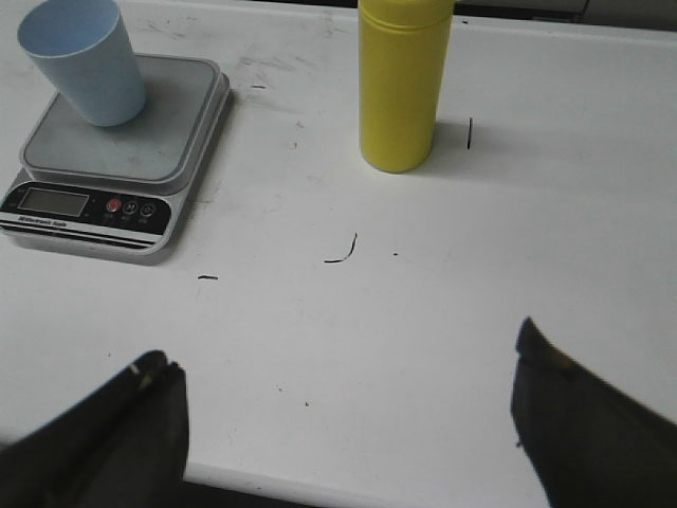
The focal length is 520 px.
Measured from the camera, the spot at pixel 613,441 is 77 mm away.
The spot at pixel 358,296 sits 402 mm from the camera.
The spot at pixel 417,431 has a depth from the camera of 348 mm.
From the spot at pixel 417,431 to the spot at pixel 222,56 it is 415 mm.
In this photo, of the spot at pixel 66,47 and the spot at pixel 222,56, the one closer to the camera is the spot at pixel 66,47.
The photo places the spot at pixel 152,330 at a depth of 393 mm.
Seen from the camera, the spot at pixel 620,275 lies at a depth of 401 mm.
